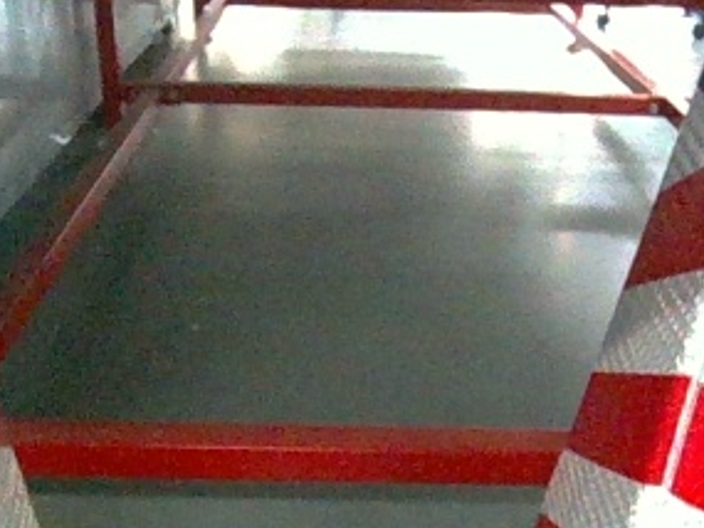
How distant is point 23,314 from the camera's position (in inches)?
45.72

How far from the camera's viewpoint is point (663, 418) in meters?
0.540

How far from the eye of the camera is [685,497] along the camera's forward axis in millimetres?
541

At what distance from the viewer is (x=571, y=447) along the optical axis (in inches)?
26.23
